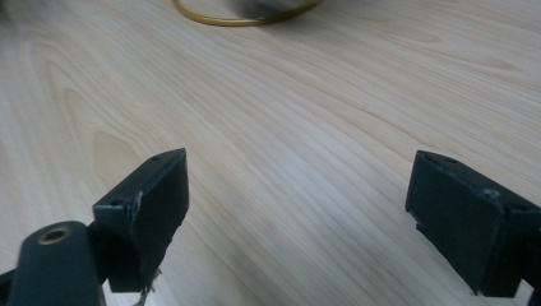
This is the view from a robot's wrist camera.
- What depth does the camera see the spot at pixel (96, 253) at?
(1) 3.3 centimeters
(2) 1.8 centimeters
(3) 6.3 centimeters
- (3) 6.3 centimeters
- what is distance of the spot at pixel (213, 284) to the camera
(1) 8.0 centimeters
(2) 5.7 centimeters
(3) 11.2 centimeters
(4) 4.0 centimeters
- (3) 11.2 centimeters
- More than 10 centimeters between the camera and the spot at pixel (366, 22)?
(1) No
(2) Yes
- (2) Yes
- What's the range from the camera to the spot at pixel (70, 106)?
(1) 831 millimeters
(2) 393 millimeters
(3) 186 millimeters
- (3) 186 millimeters
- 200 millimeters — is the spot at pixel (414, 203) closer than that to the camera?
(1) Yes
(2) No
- (1) Yes
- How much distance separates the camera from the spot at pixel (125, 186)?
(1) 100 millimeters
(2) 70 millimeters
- (2) 70 millimeters
